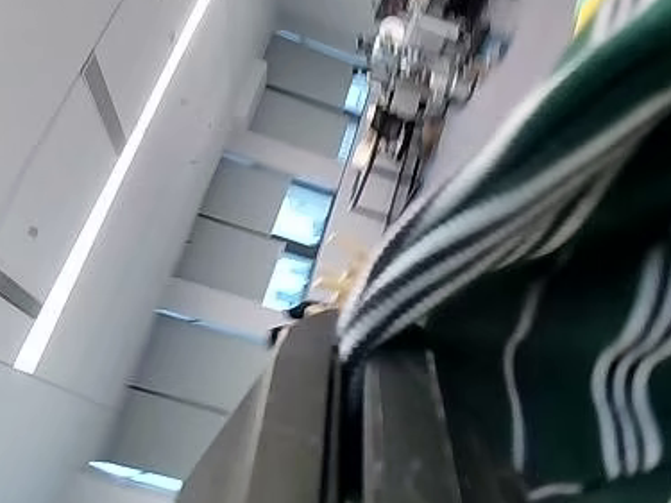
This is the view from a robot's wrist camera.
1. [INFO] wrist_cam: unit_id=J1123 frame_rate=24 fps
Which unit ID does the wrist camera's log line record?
The log line records the unit ID J1123.
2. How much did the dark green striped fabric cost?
Can't tell from the photo
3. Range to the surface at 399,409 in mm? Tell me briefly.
Looks like 68 millimeters.
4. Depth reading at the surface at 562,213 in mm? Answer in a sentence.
I'd estimate 77 millimeters.
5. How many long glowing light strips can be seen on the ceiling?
One
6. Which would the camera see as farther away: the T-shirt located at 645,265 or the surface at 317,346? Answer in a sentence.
It would be the T-shirt located at 645,265.
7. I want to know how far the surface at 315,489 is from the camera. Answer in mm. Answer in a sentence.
I'd say 60 millimeters.
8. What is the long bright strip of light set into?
The white ceiling
